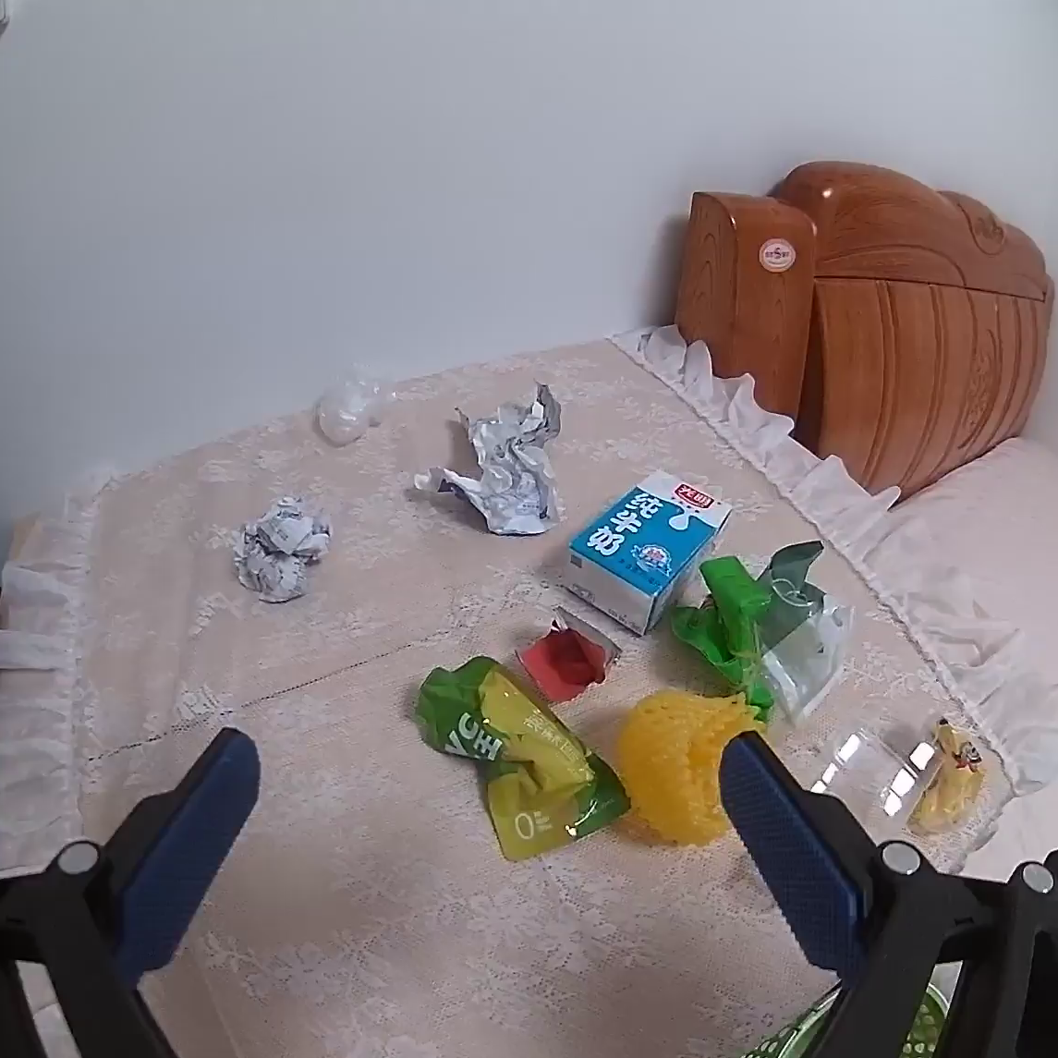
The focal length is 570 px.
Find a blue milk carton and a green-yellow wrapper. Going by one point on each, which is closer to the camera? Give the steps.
Blue milk carton: pixel (635, 557), depth ≈ 32.8 cm
Green-yellow wrapper: pixel (553, 791), depth ≈ 26.5 cm
Compare the depths: 26.5 < 32.8
Closer to the camera: green-yellow wrapper
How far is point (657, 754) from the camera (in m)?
0.239
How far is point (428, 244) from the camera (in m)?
0.449
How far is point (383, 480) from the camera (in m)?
0.443
